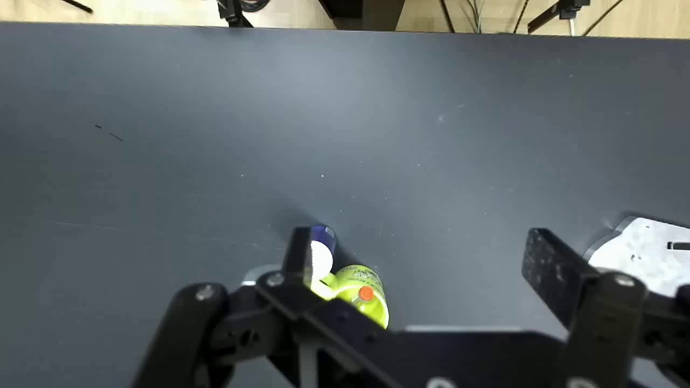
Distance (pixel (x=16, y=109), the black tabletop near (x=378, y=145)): 53.7 centimeters
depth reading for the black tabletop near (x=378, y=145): 58.3 centimeters
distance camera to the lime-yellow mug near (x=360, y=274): 55.9 centimeters
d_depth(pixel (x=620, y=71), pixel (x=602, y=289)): 45.3 centimeters
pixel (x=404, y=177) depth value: 58.7 centimeters
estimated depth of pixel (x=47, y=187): 60.1 centimeters
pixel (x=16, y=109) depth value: 58.6 centimeters
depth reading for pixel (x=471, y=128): 57.8 centimeters
